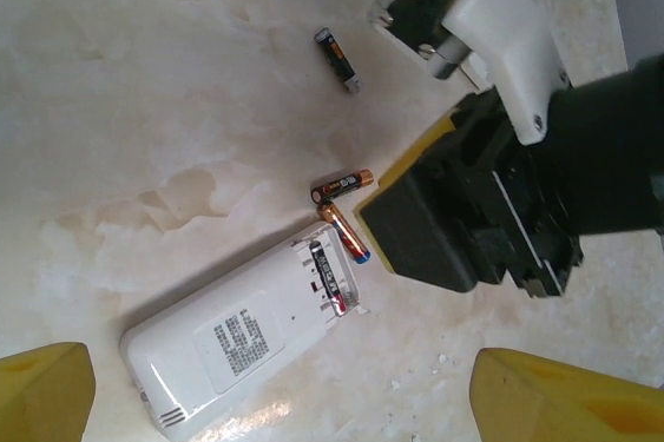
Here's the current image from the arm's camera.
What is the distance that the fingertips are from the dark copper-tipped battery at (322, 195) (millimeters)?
179
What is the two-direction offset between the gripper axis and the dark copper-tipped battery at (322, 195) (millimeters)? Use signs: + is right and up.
(23, -43)
